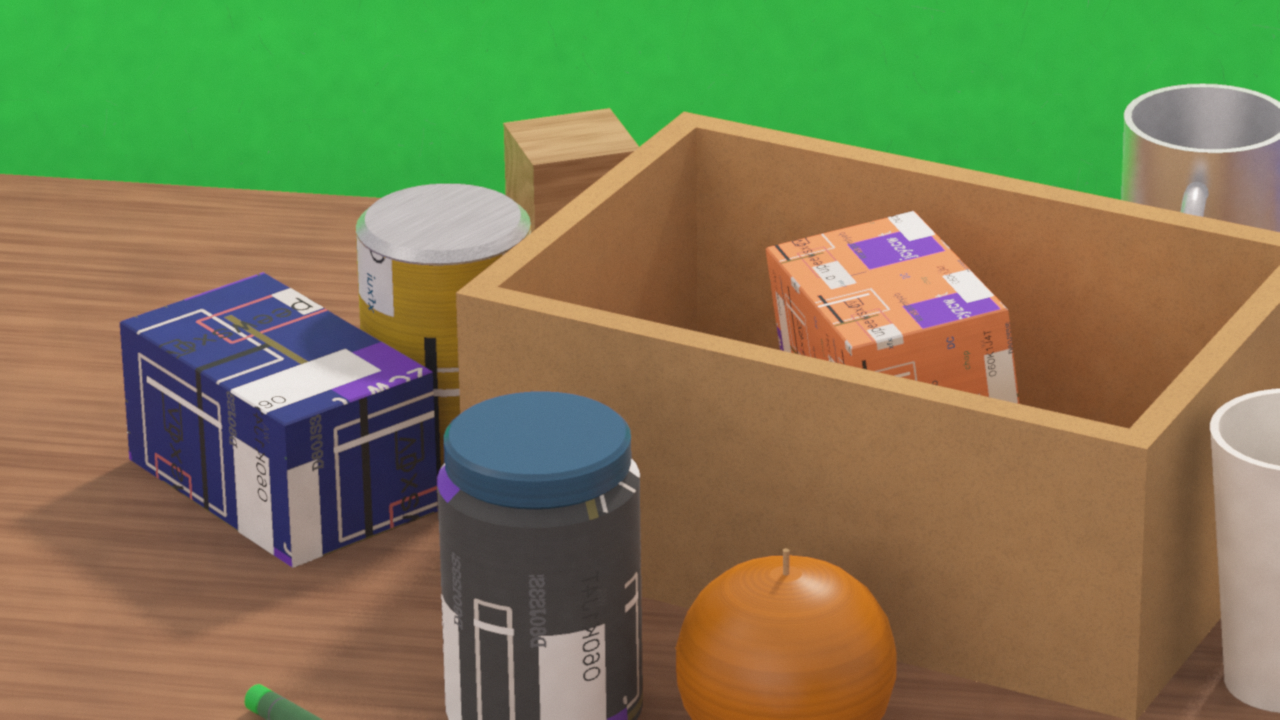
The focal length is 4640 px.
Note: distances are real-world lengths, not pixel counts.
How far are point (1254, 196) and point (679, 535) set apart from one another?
339mm

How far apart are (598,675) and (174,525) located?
0.865ft

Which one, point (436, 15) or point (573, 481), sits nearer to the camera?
point (573, 481)

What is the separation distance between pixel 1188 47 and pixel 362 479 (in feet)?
2.108

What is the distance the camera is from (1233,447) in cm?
180.3

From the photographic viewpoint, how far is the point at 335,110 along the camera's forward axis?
248.7 centimetres

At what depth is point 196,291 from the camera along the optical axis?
2.152 meters

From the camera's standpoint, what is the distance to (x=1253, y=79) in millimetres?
2387

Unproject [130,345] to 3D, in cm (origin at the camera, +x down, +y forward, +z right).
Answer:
(-0.6, 197.3, -21.6)

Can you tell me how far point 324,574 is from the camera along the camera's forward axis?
6.282 feet

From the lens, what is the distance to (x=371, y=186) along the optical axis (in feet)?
8.216

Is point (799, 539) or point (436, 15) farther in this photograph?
point (436, 15)

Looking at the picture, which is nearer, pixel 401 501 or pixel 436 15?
pixel 401 501

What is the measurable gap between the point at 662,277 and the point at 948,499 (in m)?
0.259

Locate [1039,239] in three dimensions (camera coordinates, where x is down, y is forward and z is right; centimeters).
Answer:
(-5.1, 195.8, 16.8)

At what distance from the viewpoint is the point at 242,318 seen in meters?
1.975

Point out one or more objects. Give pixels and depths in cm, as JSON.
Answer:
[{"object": "jar", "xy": [540, 561], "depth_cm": 173.7}]

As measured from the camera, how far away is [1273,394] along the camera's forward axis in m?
1.805
